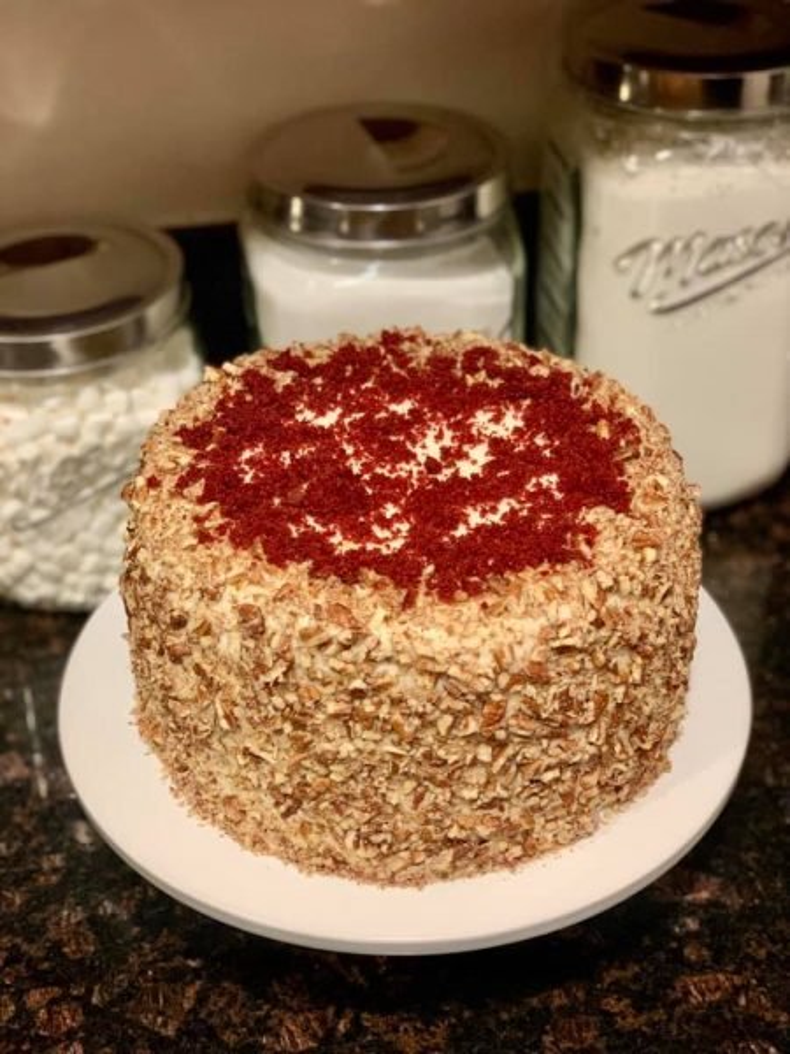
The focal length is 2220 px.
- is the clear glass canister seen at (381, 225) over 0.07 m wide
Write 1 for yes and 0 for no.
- 1
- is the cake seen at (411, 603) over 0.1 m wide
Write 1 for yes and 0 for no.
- 1
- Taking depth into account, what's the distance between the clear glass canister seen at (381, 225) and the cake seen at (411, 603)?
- 28.2 cm
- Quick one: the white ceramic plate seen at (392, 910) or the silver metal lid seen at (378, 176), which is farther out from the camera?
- The silver metal lid
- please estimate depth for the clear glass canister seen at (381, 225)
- 106.8 cm
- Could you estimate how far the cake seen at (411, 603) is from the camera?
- 84.6 cm
